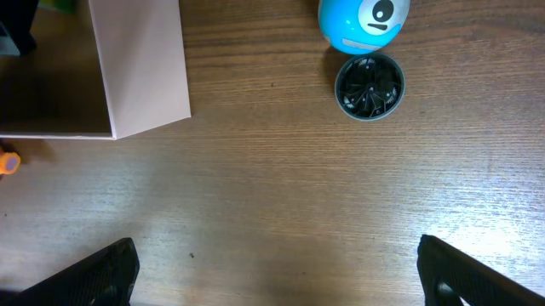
**Question:** Which side of the rounded blue toy is its near side to the gripper, right or left, as the camera sees it?
**Answer:** left

**Question:** Would the rounded blue toy survive a crop that discards everything to the right of the gripper?
**Answer:** no

**Question:** Which way should the box located at [95, 87] be pushed to move it toward the nearest side edge of the photo, right or left?
**Answer:** left

